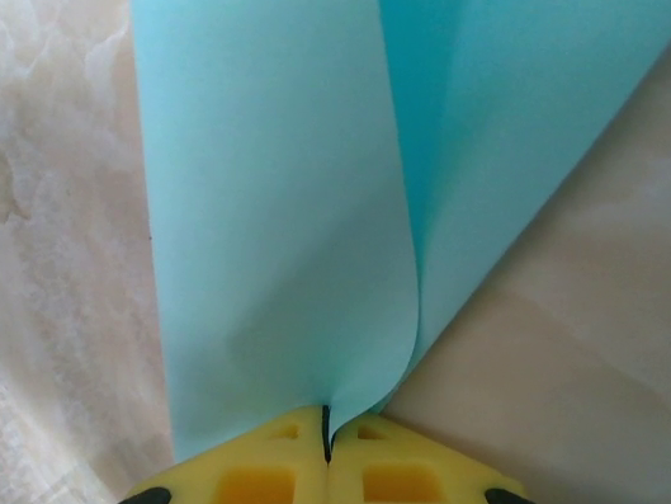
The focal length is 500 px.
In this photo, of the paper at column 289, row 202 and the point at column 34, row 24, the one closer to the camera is the paper at column 289, row 202.
